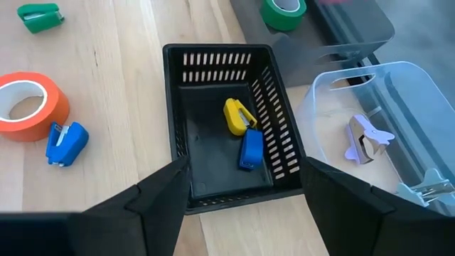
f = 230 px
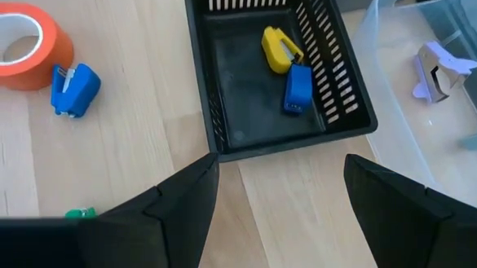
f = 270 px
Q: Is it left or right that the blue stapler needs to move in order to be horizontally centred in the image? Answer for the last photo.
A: right
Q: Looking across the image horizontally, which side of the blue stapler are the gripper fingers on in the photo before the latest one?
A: right
